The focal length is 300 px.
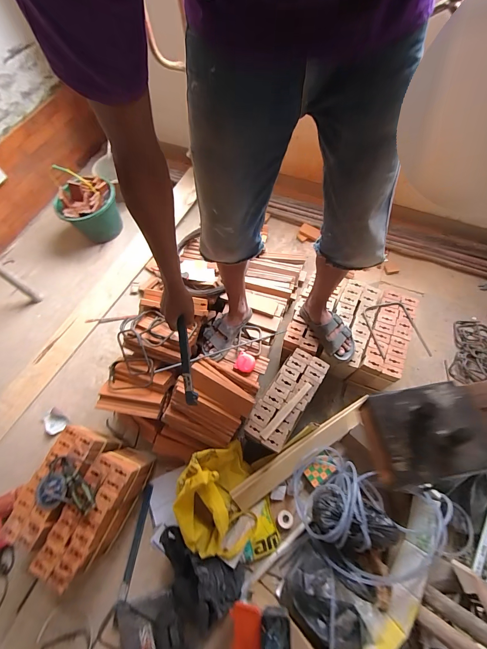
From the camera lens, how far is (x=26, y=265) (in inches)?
59.33

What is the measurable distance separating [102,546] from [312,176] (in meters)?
1.780

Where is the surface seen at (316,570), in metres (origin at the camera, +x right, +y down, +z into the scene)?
(0.207, 0.703, 0.845)

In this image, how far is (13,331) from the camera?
1414mm

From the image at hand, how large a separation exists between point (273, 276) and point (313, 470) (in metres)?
0.771

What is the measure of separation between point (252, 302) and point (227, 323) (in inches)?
7.25

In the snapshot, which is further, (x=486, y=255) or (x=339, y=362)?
(x=486, y=255)

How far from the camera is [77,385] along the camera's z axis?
4.258 ft

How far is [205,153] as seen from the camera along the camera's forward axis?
1.887 feet

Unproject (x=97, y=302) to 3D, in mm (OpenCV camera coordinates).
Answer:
(-714, -108, 1443)

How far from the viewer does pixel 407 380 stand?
125.6 cm

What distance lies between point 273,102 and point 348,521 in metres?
1.025

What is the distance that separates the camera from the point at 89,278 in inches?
60.30

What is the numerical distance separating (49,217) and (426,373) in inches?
81.74

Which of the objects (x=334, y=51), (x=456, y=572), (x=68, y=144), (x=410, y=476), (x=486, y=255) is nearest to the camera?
(x=410, y=476)

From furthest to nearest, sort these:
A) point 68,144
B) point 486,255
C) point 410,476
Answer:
point 68,144, point 486,255, point 410,476

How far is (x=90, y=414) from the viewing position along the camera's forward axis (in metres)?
1.230

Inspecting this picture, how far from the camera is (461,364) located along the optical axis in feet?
4.031

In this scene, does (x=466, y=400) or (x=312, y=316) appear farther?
(x=312, y=316)

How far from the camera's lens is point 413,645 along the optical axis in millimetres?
828

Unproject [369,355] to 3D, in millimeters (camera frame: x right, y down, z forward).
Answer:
(448, 111, 1048)

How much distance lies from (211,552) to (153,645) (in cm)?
28.6

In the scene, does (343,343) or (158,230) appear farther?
(343,343)
